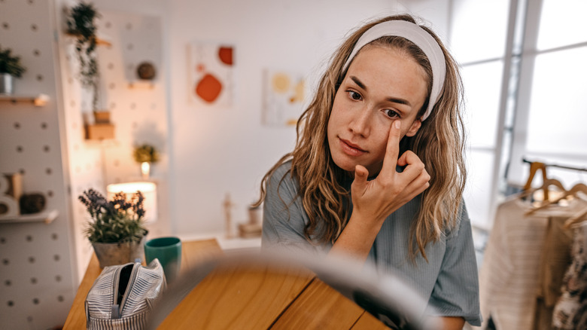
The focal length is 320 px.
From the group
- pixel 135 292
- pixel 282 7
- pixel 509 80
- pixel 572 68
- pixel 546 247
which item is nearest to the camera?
pixel 135 292

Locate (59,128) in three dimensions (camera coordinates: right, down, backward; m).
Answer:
(-1.08, -0.17, -1.45)

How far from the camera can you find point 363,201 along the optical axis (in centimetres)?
41

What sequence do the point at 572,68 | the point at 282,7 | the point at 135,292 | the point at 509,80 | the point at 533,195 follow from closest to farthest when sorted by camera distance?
the point at 135,292, the point at 533,195, the point at 572,68, the point at 509,80, the point at 282,7

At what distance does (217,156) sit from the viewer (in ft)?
9.17

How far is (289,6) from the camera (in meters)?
2.79

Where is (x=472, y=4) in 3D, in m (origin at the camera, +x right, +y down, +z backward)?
(1.49, -1.33, -2.63)

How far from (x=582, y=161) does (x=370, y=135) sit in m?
2.10

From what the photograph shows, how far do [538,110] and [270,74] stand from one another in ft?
6.65

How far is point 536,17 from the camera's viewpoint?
2082mm

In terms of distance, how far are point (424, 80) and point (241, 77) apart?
2531 mm

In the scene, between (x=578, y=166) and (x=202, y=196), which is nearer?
(x=578, y=166)

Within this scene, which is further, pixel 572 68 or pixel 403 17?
pixel 572 68

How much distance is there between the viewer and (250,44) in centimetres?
276

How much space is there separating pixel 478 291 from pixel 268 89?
2540 mm

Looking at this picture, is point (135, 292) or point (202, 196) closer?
point (135, 292)

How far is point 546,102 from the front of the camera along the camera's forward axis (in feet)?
6.73

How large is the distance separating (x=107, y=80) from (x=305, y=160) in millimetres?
2169

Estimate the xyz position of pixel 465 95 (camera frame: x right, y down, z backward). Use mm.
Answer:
(297, -120, -545)

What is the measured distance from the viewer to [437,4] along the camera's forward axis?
2840mm

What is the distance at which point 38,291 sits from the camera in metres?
1.45

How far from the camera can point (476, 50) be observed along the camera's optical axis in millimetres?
2586

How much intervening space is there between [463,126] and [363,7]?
9.51 feet
